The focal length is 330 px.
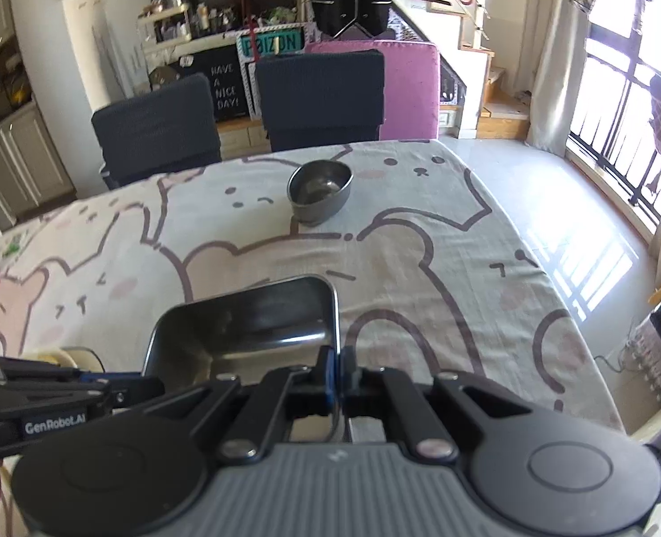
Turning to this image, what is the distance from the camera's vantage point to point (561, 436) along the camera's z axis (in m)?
0.050

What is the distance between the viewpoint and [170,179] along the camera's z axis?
0.561 metres

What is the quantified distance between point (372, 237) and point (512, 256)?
0.190 metres

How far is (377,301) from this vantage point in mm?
361

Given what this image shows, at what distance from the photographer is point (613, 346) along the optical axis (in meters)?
1.072

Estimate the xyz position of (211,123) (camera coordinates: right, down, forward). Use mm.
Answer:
(-358, -435, 883)

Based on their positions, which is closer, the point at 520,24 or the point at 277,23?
the point at 277,23

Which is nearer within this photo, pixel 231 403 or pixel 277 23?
pixel 231 403

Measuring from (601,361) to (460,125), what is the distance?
1817mm

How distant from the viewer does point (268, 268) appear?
0.405 m

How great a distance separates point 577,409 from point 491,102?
2648 millimetres

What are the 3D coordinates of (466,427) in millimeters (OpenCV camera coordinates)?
(30, 35, 63)

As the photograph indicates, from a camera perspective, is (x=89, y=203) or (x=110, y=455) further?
(x=89, y=203)

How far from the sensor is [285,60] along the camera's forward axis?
0.816 metres

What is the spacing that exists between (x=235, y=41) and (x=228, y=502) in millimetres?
2078

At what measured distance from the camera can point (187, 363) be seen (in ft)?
0.660

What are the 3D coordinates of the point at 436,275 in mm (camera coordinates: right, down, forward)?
(126, 8, 381)

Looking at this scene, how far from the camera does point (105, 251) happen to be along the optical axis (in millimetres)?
450

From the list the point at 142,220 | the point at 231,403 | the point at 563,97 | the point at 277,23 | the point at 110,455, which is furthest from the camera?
the point at 563,97

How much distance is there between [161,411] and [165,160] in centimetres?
103.6

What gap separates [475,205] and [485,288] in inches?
6.41

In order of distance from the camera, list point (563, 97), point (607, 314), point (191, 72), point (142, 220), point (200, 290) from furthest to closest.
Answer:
1. point (563, 97)
2. point (191, 72)
3. point (607, 314)
4. point (142, 220)
5. point (200, 290)

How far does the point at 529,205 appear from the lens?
5.525 feet
